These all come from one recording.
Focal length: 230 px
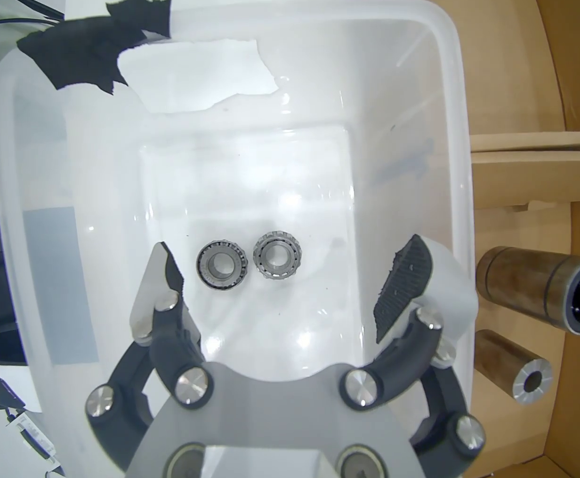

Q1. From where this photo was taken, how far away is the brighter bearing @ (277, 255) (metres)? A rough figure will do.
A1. Roughly 0.18 m.

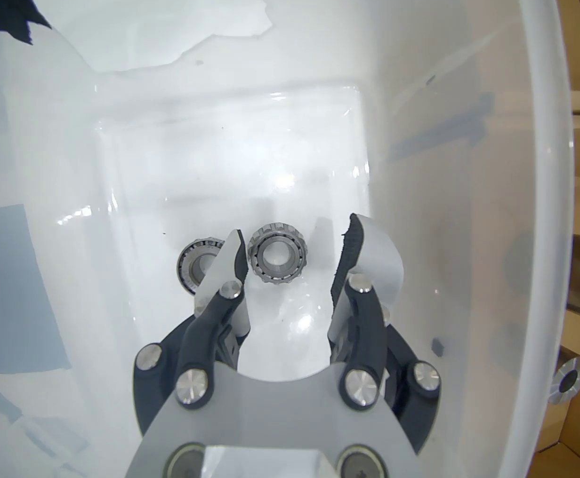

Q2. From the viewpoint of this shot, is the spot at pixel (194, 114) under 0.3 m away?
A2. yes

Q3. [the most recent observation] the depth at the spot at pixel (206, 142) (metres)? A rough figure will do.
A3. It's roughly 0.14 m from the lens.

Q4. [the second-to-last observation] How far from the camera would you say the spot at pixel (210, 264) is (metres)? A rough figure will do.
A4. Looks like 0.17 m.

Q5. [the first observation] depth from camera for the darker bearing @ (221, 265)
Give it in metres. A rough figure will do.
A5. The depth is 0.18 m.

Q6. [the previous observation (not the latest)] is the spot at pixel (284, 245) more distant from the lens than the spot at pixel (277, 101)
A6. yes

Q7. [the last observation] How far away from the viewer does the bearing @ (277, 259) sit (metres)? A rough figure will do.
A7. About 0.14 m from the camera.

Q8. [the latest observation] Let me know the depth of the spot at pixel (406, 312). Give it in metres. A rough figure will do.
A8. Somewhere near 0.14 m.

